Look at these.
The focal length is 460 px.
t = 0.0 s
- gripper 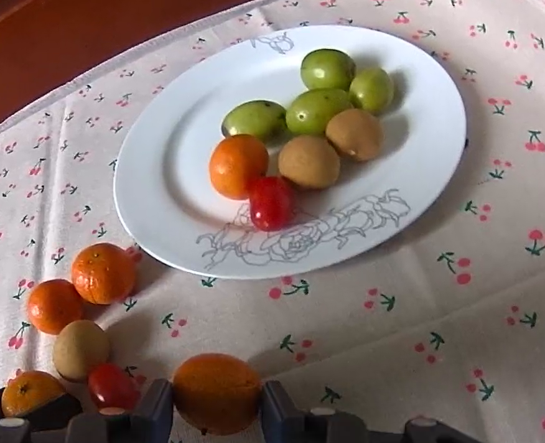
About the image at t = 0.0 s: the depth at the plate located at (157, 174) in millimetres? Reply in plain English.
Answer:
Roughly 267mm from the viewpoint.
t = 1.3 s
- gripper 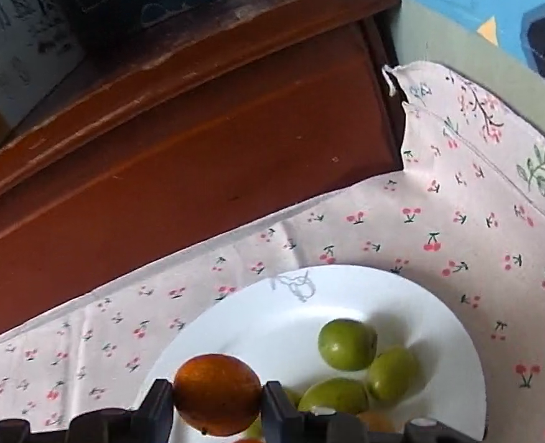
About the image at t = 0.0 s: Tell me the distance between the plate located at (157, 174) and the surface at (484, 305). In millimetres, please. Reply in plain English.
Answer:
Around 191mm.
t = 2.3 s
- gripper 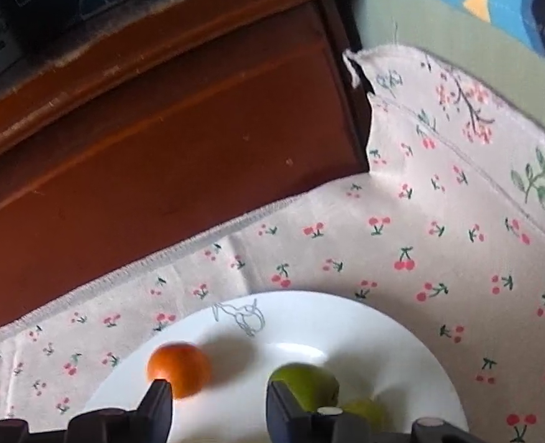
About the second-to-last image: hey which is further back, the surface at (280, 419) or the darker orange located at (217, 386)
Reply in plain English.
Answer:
The darker orange located at (217, 386), by depth.
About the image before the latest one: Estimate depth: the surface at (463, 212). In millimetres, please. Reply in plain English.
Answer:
Somewhere near 312mm.
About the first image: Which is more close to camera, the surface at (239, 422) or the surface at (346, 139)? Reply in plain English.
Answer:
The surface at (239, 422) is the nearer one.
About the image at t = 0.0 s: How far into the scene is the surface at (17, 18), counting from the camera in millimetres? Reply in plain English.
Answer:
Approximately 318mm.
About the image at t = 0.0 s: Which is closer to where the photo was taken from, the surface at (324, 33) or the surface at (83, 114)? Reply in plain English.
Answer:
The surface at (324, 33), it seems.
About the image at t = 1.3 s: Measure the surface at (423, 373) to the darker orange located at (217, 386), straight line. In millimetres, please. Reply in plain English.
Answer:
Roughly 137mm in a straight line.
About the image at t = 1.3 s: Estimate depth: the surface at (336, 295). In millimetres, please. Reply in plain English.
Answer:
Approximately 287mm.
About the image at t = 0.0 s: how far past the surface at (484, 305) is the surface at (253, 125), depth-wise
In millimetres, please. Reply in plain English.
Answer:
Estimated 73mm.
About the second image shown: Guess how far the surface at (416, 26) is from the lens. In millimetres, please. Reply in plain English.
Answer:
Looks like 290mm.
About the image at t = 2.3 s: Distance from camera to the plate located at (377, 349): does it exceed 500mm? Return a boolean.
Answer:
false
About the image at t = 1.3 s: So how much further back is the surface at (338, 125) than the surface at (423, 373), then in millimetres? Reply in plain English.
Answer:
Around 130mm deeper.
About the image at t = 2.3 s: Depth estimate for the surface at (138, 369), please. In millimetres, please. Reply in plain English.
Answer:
Maybe 245mm.
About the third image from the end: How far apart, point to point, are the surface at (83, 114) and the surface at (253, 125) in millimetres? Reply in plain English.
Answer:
Roughly 188mm.
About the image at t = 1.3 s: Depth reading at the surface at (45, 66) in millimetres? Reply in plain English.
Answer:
419mm.
